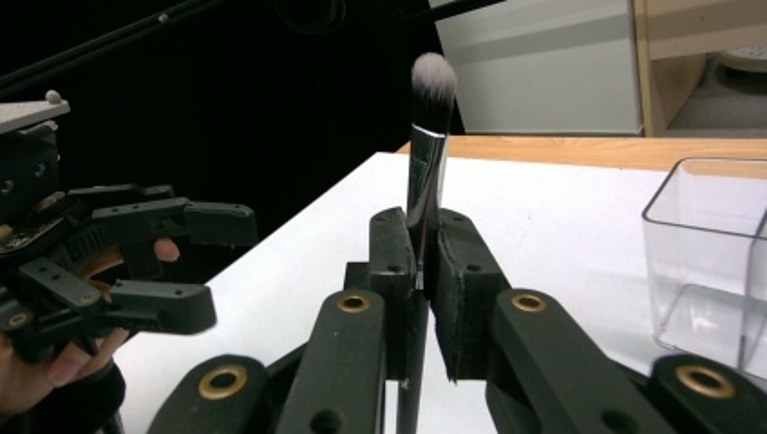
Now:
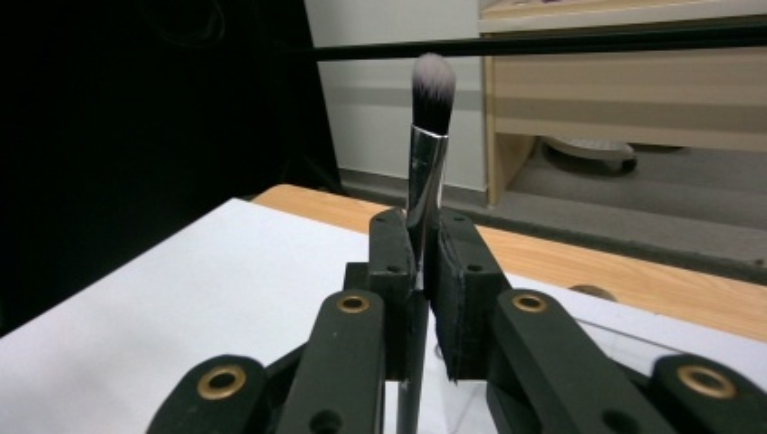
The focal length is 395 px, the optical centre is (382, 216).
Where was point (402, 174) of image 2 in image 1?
[536, 128]
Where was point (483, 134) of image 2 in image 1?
[634, 65]
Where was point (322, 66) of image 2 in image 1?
[440, 24]
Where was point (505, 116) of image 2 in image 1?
[663, 37]
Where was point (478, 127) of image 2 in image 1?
[627, 57]
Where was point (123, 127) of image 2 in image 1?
[273, 116]
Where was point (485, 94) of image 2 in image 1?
[634, 17]
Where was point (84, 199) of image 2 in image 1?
[250, 182]
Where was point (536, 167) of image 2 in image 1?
[709, 96]
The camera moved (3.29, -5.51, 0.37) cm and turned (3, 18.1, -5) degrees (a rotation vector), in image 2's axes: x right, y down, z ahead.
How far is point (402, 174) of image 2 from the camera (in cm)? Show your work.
Same point in image 1: (536, 128)
Lens distortion: small
With the camera's turn undone = (536, 128) rotated by (-3, -18.1, 5) degrees = (409, 162)
Parallax in y = 162 − 174 = -12 px
Pixels from centre = 162 − 216 = -54 px
Depth = (focal length × move down − pixels from centre × move ahead) ÷ parallax = (395 × (-5.51) − (-54) × 0.37) ÷ (-12) = (-2176.45 − (-19.98)) ÷ (-12) = -2156.47 ÷ (-12) = 179.7 cm
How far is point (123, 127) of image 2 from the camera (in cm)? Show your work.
Same point in image 1: (273, 116)
Lens distortion: small
With the camera's turn undone = (273, 116) rotated by (-3, -18.1, 5) degrees = (134, 108)
Parallax in y = 108 − 127 = -19 px
Pixels from centre = 108 − 216 = -108 px
Depth = (focal length × move down − pixels from centre × move ahead) ÷ parallax = (395 × (-5.51) − (-108) × 0.37) ÷ (-19) = (-2176.45 − (-39.96)) ÷ (-19) = -2136.49 ÷ (-19) = 112.4 cm
